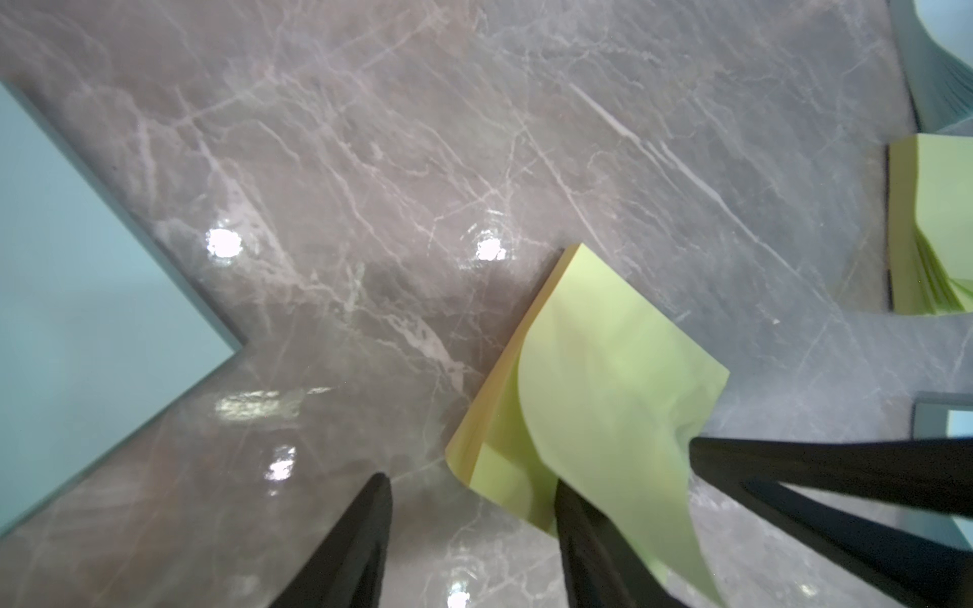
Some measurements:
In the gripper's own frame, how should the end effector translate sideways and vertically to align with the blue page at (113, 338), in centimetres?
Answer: 8.6 cm to the left, then 4.4 cm up
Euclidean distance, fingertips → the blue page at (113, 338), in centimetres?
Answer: approx. 9.7 cm
